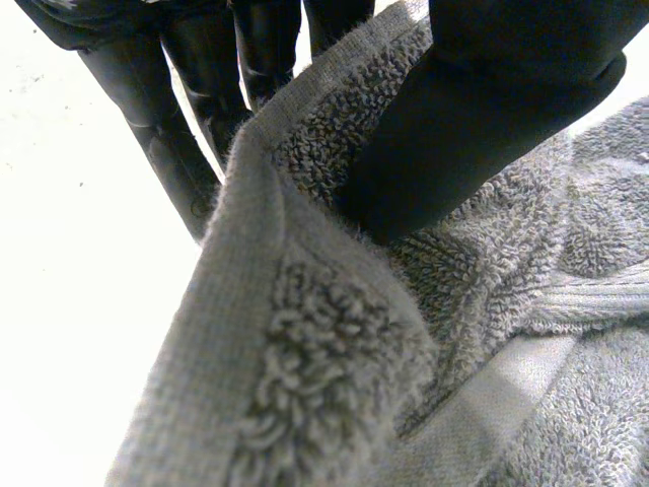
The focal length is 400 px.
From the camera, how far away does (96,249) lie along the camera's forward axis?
2.216 feet

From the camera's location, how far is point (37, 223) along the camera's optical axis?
64.7 centimetres

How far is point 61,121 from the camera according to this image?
62.6 centimetres

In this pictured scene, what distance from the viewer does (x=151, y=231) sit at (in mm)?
629

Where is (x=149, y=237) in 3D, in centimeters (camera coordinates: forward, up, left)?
(61.1, 1.4, 27.1)

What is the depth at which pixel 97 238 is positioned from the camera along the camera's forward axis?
27.31 inches

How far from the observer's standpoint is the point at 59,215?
659 millimetres

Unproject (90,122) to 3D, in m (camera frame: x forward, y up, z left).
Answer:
(0.645, 0.204, 0.383)

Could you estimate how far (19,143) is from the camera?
0.61 metres

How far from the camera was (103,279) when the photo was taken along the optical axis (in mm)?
542

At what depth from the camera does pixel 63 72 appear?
611mm

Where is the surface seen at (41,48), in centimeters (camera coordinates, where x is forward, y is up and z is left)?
(59.1, 29.8, 42.6)
